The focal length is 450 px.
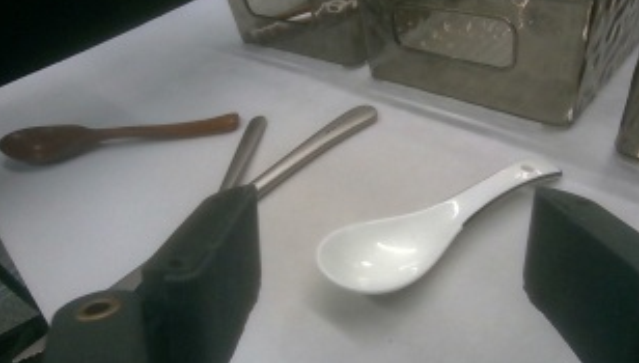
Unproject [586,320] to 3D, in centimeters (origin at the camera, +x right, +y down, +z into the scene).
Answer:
(4.8, 2.5, 7.7)

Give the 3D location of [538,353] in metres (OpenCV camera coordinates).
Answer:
(0.082, 0.064, 0.162)

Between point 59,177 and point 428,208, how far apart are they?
0.263 meters

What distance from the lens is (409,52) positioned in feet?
0.968

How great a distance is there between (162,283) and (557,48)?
0.744 feet

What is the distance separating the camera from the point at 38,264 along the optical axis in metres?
0.266

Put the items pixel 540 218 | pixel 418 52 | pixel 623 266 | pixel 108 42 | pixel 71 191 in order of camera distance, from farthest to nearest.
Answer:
pixel 108 42 > pixel 71 191 > pixel 418 52 > pixel 540 218 > pixel 623 266

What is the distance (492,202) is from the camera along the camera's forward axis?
8.16 inches

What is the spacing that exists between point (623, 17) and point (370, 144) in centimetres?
16.1

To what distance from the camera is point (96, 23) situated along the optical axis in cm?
102.3

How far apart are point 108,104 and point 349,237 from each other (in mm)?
289

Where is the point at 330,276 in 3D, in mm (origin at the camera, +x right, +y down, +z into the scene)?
(5, 39, 182)

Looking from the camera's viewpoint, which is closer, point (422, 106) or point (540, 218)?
point (540, 218)

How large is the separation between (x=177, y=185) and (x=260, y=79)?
0.128 m

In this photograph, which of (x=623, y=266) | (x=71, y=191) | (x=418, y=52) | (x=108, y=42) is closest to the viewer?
(x=623, y=266)

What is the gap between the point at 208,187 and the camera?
284mm

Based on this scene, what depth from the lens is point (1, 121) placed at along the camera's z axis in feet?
1.375

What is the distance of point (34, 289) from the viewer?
250 mm

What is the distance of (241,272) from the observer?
0.293ft

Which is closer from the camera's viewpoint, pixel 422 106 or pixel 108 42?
pixel 422 106

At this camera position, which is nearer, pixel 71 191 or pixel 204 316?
pixel 204 316

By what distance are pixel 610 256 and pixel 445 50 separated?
0.226 meters

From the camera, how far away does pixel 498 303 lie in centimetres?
18.0
